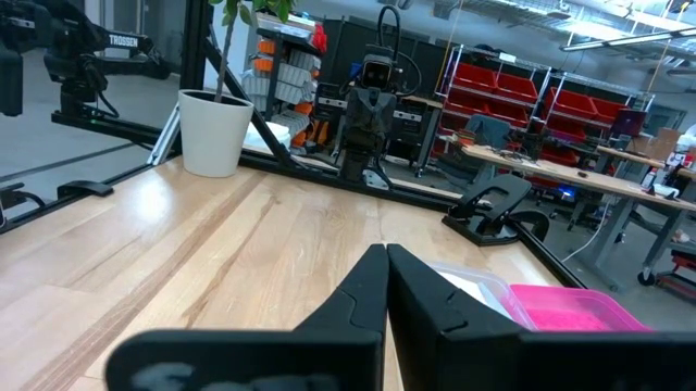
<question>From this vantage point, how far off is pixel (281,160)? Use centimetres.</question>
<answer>75 cm</answer>
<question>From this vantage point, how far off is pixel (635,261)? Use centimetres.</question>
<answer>334 cm</answer>
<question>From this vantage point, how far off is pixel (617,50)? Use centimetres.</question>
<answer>456 cm</answer>
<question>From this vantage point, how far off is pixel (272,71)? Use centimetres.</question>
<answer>267 cm</answer>
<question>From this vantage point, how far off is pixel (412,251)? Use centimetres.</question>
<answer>55 cm</answer>
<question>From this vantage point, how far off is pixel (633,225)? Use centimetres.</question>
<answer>359 cm</answer>
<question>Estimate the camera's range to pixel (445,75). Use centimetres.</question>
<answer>443 cm</answer>
